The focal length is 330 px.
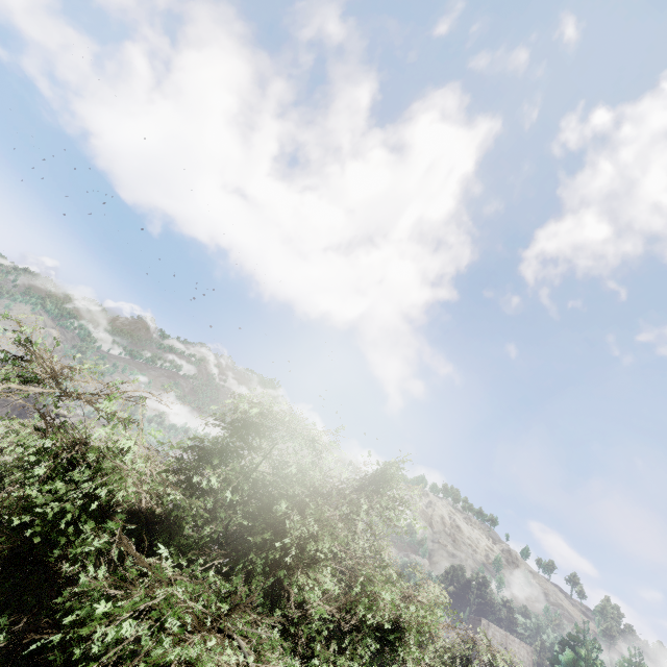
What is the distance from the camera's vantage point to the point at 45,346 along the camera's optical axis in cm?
369

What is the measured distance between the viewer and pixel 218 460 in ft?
13.3

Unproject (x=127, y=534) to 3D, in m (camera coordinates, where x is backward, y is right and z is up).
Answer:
(-5.28, -3.26, -3.17)

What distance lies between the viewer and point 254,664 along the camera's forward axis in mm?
2715

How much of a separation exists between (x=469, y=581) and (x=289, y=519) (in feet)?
289

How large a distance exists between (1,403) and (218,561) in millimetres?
34769

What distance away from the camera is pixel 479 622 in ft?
130

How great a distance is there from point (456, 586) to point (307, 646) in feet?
285

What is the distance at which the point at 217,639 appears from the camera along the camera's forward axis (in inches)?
107

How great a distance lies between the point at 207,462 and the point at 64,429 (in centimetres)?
192

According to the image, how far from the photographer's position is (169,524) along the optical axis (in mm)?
4742

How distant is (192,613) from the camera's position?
284 cm

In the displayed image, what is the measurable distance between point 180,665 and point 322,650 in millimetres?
2388

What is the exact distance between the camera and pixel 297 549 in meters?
3.99

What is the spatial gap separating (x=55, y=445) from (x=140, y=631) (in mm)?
1854

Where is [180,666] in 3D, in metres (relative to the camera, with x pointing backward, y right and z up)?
(-2.29, -1.05, -2.28)

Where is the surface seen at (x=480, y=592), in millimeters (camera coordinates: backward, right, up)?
(-68625, 30345, -53292)

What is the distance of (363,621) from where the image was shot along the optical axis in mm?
4496
